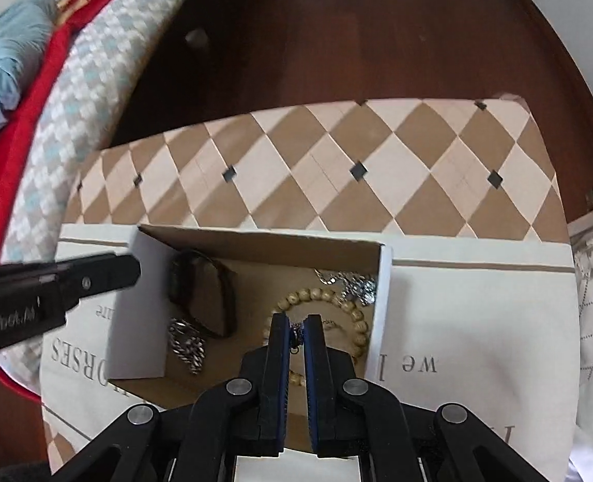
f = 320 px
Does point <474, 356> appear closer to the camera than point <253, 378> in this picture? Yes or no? no
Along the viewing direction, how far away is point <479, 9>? About 0.844 meters.
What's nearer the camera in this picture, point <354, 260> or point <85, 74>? Point <354, 260> is nearer the lens.
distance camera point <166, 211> Point <166, 211> sits about 0.301 meters away.
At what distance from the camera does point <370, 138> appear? Approximately 0.269 meters.
